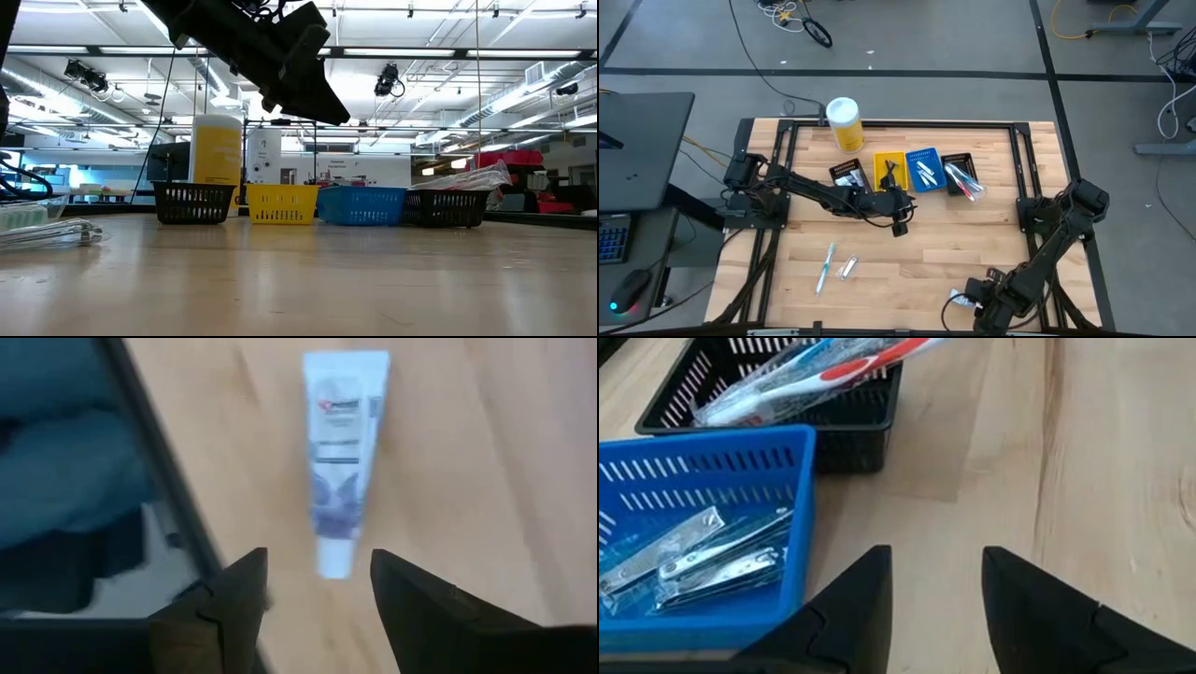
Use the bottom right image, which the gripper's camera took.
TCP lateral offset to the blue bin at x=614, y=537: 7.3 in to the left
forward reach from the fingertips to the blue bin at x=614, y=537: 6.6 in
